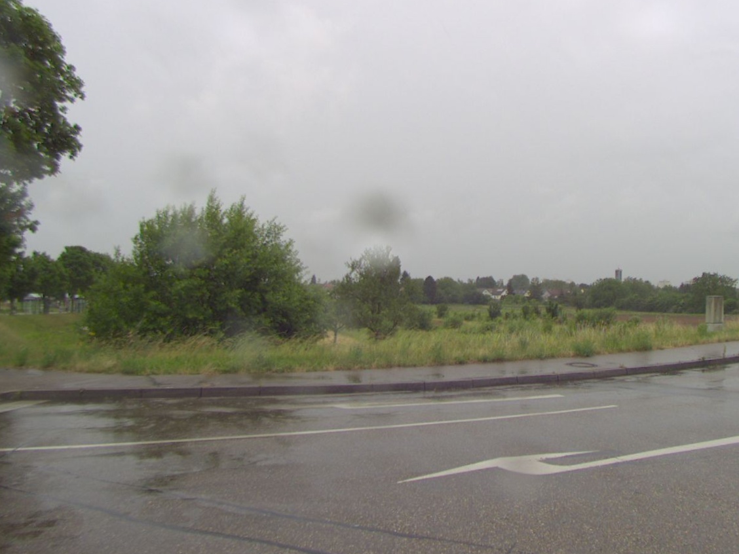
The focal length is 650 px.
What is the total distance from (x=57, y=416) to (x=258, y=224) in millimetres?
17543

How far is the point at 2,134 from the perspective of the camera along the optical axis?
17367 mm

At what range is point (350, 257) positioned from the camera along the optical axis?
48891 mm

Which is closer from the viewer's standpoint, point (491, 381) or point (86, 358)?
point (491, 381)

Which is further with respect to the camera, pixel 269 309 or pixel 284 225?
pixel 284 225

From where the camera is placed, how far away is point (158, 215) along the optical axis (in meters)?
24.5

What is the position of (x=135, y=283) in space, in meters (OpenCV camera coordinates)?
(-8.35, 0.23, 23.85)

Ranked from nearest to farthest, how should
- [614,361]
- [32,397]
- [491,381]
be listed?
[32,397], [491,381], [614,361]

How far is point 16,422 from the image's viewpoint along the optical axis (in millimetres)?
8718

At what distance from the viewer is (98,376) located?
13.0 m

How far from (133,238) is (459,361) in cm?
1310

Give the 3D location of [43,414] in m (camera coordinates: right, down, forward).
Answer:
(-4.60, 1.87, 9.43)

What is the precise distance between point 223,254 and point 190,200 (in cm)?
371

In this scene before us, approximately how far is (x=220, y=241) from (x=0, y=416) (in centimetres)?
1233

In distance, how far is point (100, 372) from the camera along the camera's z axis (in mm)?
13758

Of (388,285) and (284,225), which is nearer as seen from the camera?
(284,225)

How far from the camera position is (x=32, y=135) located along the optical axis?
762 inches

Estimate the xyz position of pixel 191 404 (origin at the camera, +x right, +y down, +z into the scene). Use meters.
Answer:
(-2.75, 1.90, 10.20)

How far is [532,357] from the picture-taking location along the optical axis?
602 inches

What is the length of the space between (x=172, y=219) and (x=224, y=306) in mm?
5557

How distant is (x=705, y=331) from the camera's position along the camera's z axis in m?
20.6

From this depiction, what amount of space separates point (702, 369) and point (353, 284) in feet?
117

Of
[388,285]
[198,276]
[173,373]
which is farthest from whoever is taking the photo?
[388,285]
